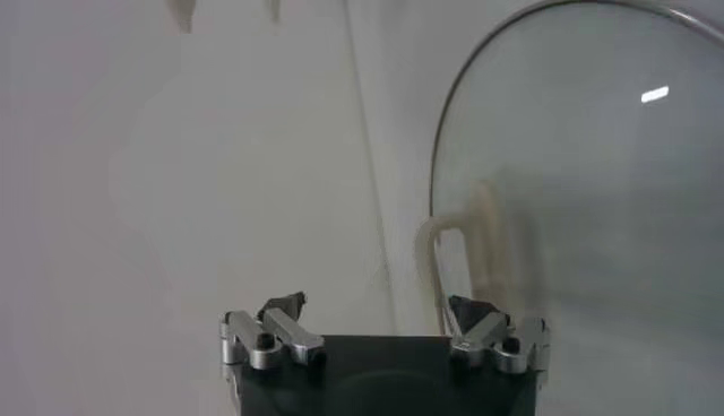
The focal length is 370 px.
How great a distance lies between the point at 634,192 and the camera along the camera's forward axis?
0.518 ft

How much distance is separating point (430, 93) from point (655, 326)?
9.37 inches

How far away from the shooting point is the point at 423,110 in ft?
1.139

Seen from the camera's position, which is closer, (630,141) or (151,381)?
(630,141)

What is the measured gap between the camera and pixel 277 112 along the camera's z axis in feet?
1.856

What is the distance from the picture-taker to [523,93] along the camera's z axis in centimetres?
21.3

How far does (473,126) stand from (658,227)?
0.142 meters

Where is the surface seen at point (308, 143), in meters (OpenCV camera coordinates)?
(-0.085, -0.102, 0.572)

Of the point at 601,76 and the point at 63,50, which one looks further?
the point at 63,50

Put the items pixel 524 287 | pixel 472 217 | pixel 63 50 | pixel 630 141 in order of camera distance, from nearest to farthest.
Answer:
pixel 630 141, pixel 524 287, pixel 472 217, pixel 63 50

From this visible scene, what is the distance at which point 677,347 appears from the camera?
151mm

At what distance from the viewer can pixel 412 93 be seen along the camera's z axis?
14.37 inches

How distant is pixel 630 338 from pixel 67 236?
0.646 meters

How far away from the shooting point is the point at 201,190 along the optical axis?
54.7cm

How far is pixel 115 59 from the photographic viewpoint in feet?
1.733

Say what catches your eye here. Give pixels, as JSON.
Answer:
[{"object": "lid handle", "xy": [460, 254]}]

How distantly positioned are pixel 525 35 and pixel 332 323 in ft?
1.573

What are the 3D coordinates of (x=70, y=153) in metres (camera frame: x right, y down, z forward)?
(-0.415, -0.079, 0.521)
